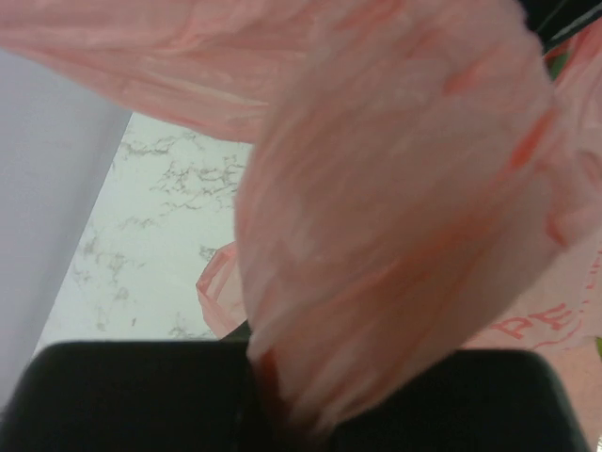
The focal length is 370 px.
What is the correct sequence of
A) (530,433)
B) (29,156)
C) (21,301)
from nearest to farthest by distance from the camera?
(530,433) < (29,156) < (21,301)

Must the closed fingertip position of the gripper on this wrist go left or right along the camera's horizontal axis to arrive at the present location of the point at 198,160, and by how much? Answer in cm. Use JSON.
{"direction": "left", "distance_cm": 13.2}

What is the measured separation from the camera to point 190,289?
44.6cm

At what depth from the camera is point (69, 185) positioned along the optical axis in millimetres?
526

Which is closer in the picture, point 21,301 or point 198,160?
point 198,160

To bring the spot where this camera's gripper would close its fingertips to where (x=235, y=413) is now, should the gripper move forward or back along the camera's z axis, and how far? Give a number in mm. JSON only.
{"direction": "back", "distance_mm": 116}

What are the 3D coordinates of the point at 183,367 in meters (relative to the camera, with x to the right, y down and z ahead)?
(-0.011, 0.012, 0.033)

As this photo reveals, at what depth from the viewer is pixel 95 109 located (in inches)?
19.74

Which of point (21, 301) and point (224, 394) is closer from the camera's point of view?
point (224, 394)

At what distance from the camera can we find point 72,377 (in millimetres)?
32

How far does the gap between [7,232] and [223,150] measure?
32.4 cm

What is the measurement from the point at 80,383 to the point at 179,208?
0.458 meters

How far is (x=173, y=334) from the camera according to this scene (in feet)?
1.486

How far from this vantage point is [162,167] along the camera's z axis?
48.6 centimetres

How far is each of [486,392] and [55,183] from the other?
1.984 ft

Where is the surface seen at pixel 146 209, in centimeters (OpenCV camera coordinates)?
(-21.6, -2.4, 49.5)

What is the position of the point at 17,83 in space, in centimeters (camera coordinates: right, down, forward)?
(-33.4, -16.6, 42.1)

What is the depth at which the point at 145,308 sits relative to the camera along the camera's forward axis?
1.576 feet

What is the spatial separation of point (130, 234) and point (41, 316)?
0.241m

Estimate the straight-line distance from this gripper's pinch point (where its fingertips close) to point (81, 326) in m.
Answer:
0.529

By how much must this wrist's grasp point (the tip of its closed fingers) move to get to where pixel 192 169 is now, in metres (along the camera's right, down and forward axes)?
(-0.141, -0.092, 0.312)

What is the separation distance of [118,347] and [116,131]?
58.4 centimetres

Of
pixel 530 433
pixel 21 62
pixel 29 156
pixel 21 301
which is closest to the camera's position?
pixel 530 433

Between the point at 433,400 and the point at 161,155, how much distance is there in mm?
513

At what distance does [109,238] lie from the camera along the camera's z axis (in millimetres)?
526

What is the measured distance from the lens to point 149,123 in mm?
507
